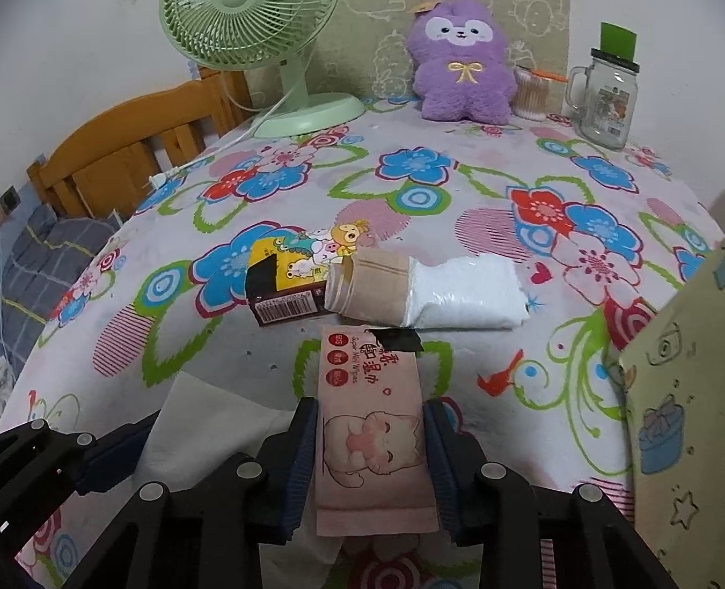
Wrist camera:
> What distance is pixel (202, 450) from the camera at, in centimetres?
10.3 centimetres
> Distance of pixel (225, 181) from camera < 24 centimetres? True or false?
False
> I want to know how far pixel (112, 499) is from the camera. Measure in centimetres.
10.9 centimetres
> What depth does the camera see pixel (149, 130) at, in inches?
22.0 inches
